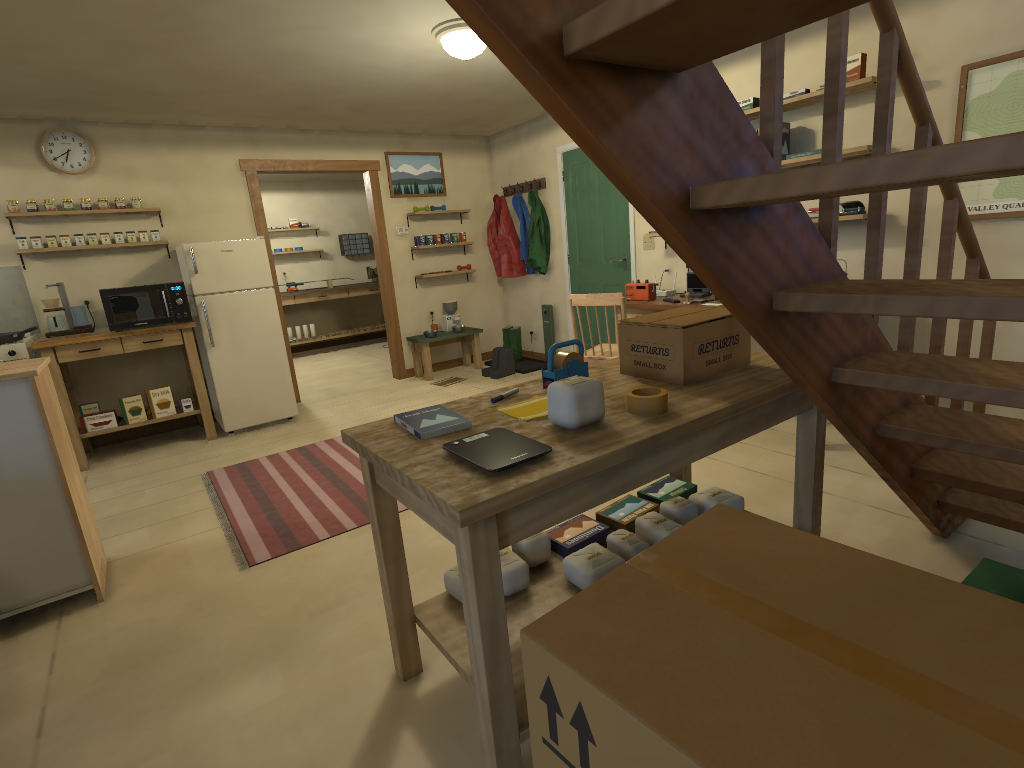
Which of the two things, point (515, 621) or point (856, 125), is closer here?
point (515, 621)

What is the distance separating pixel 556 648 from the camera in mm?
599

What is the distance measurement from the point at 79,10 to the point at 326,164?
258.2 centimetres

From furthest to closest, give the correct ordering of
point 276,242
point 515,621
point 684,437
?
point 276,242 > point 515,621 > point 684,437

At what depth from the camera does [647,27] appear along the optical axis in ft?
2.254

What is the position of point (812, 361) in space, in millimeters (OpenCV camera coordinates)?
(712, -53, 1301)

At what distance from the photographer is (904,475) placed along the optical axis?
68.75 inches

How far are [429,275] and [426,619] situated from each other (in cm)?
425.9

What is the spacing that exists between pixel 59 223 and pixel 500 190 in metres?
3.765

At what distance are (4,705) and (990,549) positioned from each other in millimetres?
3346

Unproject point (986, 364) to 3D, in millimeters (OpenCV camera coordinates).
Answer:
(1088, -45, 1259)

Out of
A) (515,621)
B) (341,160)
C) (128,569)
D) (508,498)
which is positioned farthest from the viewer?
(341,160)

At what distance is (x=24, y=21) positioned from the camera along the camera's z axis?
2397 millimetres

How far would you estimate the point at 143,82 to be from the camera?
3.275 m

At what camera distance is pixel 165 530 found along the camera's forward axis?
2.761 m

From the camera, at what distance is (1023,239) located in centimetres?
257.1

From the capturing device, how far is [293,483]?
318.9cm

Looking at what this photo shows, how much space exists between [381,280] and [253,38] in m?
2.736

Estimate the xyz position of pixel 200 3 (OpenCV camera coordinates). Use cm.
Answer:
(-135.2, -165.2, 238.3)

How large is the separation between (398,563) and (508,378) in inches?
147.30

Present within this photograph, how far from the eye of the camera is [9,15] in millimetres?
2333

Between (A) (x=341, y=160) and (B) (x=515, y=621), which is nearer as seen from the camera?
(B) (x=515, y=621)

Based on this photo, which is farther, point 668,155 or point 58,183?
point 58,183
